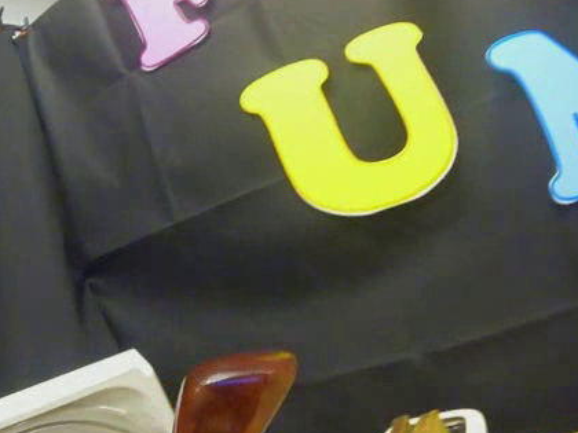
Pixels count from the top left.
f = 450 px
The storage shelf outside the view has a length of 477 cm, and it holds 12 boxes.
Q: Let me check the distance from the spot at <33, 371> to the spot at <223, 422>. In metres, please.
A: 0.874 metres
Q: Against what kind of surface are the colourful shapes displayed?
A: They are displayed against a creased black sheet.
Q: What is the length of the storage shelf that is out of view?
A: The storage shelf is 477 cm long.
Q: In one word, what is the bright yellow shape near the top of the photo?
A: Letter
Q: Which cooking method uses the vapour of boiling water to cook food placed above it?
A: Steaming
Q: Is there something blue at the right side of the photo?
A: Yes, there is something blue at the right side of the photo.
